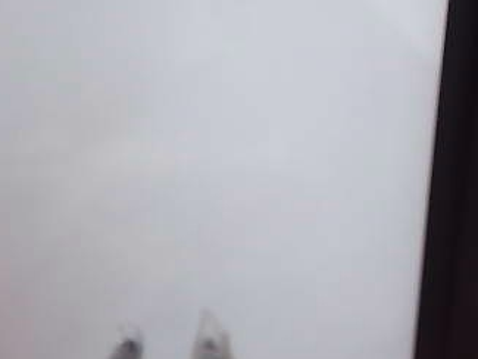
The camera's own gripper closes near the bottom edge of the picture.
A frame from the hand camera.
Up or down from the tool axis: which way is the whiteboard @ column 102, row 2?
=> down
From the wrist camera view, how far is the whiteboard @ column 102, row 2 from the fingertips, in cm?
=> 26.3
